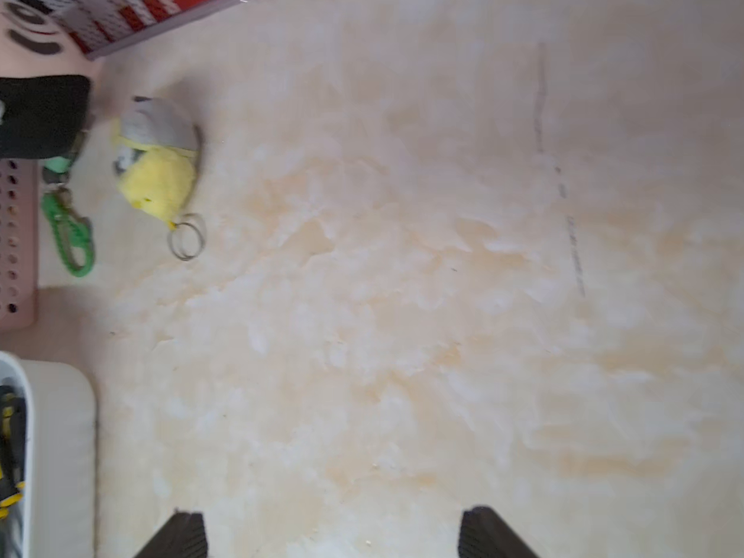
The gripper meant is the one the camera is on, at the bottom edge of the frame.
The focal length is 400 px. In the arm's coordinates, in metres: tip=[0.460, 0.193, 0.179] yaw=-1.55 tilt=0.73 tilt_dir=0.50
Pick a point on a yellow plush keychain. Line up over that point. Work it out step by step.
Yellow plush keychain: pixel (155, 135)
Spot straight below the gripper: (429, 450)
Offset right in the image ≈ -0.177 m
Offset up in the image ≈ 0.202 m
Image right, in the arm's axes = (cos(yaw), sin(yaw)) = (cos(-1.55), sin(-1.55)) = (0.021, -1.000)
Image up, in the arm's axes = (-sin(yaw), cos(yaw)) = (1.000, 0.021)
Move = offset right × image right + offset up × image up = -0.177 × (0.021, -1.000) + 0.202 × (1.000, 0.021) = (0.198, 0.181) m
Goal = tip + move = (0.460, 0.193) + (0.198, 0.181) = (0.658, 0.374) m
Length of the move = √(0.198² + 0.181²) = 0.268 m
Lined up before moving (within 0.02 m)? 0.268 ≥ 0.02, so no
